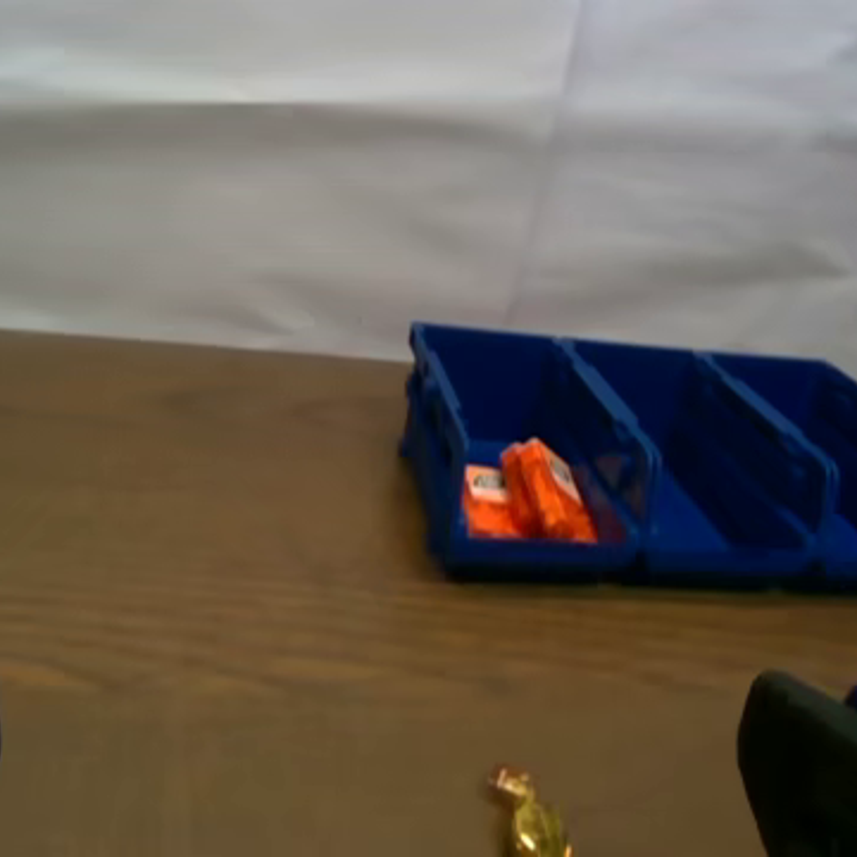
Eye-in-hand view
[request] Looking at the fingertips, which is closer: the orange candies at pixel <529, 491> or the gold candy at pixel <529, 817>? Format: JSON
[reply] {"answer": "gold candy"}
